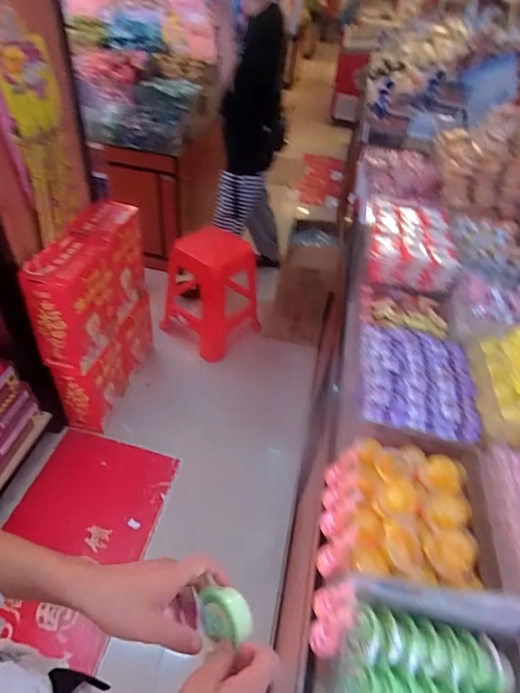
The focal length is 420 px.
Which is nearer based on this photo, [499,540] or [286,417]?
[499,540]

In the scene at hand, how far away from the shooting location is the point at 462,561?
2.136ft

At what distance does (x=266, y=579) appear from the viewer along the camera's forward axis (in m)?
1.635

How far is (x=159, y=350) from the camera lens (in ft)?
6.710

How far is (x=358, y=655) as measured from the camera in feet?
1.901

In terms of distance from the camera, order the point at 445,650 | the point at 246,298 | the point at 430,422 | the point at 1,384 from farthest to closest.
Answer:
the point at 246,298 > the point at 1,384 > the point at 430,422 > the point at 445,650

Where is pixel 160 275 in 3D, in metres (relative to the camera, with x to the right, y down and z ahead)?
(-0.584, -0.413, 2.428)

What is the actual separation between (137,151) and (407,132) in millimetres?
1593

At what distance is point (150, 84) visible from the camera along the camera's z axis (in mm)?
2061

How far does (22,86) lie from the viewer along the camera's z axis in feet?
3.350

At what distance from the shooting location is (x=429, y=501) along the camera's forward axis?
0.736 m

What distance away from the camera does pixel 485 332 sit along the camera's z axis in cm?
106.0

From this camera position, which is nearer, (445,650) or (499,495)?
(445,650)

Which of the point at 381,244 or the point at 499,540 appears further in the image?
the point at 381,244

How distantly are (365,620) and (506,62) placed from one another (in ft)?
9.024

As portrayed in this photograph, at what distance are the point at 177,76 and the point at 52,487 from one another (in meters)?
2.053

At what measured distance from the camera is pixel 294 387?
1906 mm

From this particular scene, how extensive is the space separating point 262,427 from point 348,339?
30.41 inches

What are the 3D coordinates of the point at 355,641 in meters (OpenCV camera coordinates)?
(0.136, 0.420, 0.594)

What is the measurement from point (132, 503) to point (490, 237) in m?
1.494

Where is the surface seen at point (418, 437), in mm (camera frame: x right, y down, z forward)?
(318, 184, 839)

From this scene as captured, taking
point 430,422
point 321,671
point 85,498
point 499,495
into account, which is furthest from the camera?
point 85,498

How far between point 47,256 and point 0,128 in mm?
355
